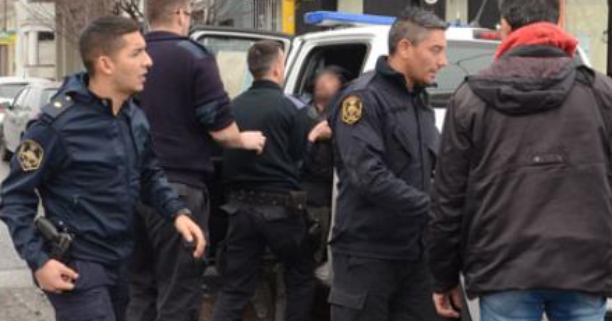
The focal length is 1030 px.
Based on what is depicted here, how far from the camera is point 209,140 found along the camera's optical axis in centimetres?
492

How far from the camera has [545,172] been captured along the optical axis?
3.13m

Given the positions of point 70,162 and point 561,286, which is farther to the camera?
point 70,162

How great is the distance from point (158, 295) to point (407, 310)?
1373 mm

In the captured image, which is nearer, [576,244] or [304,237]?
[576,244]

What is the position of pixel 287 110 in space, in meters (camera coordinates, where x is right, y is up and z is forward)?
(-0.09, 0.25, 5.26)

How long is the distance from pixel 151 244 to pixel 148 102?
67cm

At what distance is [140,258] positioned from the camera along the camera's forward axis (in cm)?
501

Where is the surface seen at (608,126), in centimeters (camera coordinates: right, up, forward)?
(95, 11, 324)

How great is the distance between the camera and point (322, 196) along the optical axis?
532 centimetres

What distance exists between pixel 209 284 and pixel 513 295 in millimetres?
4393

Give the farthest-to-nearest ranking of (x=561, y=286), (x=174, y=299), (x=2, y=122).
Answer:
(x=2, y=122) > (x=174, y=299) > (x=561, y=286)

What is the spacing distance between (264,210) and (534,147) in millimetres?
2163

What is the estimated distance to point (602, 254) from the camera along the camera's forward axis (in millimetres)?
3150

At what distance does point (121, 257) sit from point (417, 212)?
3.69 ft

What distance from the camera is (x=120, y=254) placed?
3898 millimetres

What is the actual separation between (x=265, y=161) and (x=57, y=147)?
155 centimetres

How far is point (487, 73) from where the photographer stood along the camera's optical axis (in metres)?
3.29

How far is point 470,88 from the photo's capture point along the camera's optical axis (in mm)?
3289

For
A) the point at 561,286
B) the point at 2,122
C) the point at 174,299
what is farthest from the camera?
the point at 2,122

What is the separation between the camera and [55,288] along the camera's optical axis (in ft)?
11.8

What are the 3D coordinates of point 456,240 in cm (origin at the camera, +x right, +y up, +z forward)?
(49, -26, 335)
